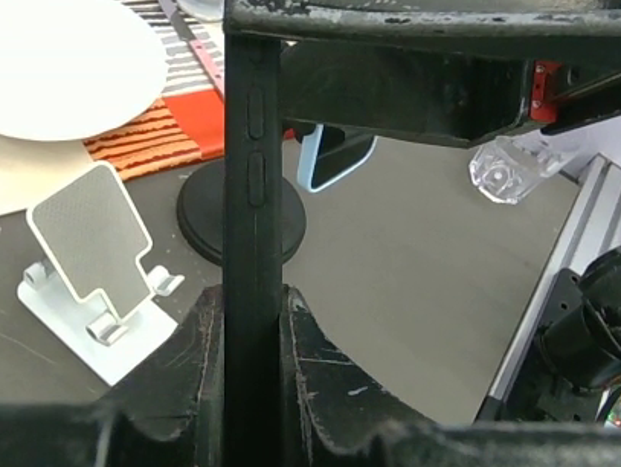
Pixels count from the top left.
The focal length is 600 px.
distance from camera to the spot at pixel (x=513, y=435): 3.4 centimetres
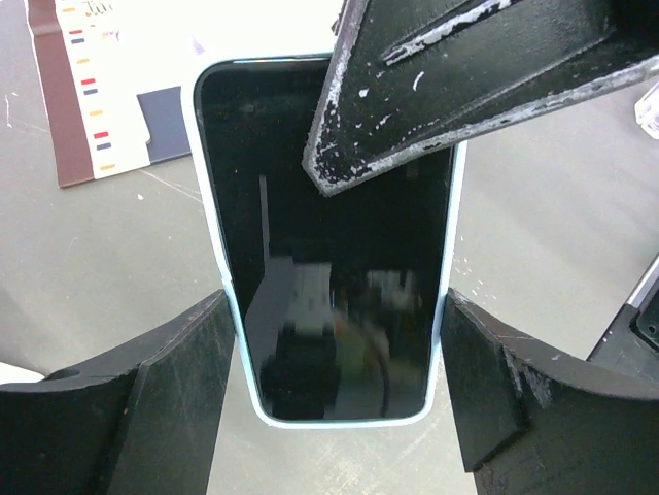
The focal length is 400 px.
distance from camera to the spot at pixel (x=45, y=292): 33.9 centimetres
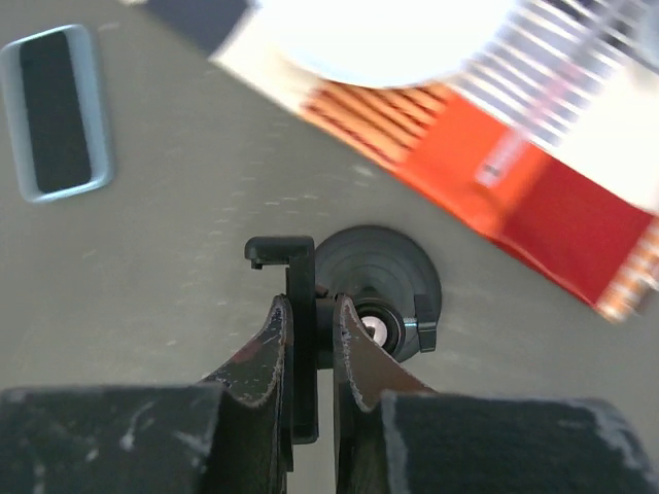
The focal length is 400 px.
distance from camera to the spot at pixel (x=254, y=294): 34.1 centimetres
